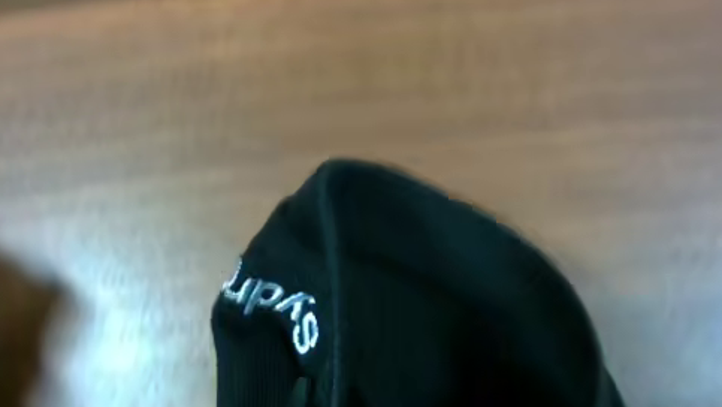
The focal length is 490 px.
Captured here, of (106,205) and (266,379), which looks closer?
(266,379)

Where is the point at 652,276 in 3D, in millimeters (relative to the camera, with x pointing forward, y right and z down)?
(214, 125, 31)

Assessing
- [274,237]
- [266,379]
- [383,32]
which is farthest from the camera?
[383,32]

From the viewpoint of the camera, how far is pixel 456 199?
8.67 inches

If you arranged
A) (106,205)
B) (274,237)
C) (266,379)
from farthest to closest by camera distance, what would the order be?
(106,205)
(274,237)
(266,379)

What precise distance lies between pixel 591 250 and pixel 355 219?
4.10 inches

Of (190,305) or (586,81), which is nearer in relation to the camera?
(190,305)

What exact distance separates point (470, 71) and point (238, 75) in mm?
111

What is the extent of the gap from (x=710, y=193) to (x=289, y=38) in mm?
205

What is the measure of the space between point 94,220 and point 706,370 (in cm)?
27.3

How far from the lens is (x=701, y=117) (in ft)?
0.760

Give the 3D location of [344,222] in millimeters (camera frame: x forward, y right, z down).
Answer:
(201, -7, 8)

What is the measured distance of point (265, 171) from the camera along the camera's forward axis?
224 mm

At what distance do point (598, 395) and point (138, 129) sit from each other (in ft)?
0.759

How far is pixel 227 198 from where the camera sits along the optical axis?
8.68 inches

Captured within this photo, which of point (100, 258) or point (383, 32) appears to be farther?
point (383, 32)

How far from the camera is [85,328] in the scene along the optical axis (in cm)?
20.5

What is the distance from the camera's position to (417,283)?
0.205 metres

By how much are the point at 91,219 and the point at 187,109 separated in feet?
0.224

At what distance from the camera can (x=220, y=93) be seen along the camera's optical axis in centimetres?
23.3

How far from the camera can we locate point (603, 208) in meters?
0.221

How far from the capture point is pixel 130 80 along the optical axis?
23.5 centimetres

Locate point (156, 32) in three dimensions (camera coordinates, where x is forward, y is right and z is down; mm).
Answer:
(241, -103, -86)
